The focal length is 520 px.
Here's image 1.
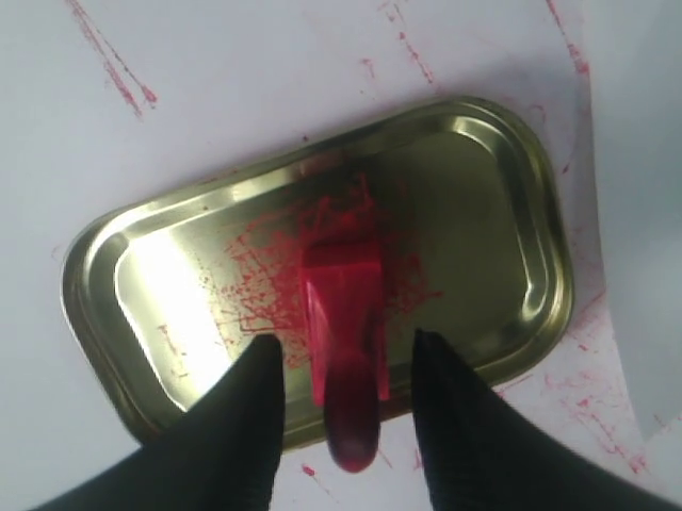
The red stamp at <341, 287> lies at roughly 132 mm from the camera.
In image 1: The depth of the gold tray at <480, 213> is 150 mm.
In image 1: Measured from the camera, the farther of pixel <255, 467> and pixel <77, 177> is pixel <77, 177>.
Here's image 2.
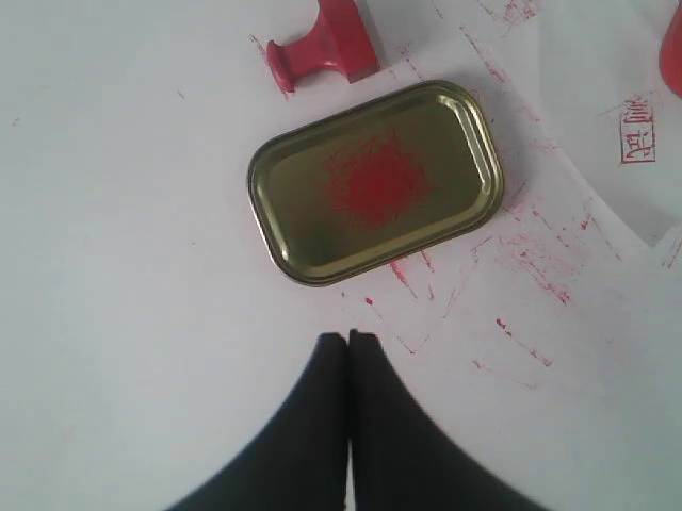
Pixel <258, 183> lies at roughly 287 mm from the camera.
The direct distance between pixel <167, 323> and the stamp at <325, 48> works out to 171 mm.
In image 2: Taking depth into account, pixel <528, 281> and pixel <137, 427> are 230 mm apart.
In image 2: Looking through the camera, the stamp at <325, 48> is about 278 mm away.
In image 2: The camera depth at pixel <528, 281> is 300 mm.
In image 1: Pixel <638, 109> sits 144 mm from the camera.
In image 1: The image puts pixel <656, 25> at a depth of 137 mm.
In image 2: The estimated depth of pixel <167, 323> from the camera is 288 mm.
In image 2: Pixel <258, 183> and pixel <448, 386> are 156 mm apart.
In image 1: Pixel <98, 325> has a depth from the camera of 148 mm.
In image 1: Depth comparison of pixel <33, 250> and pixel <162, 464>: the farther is pixel <33, 250>.
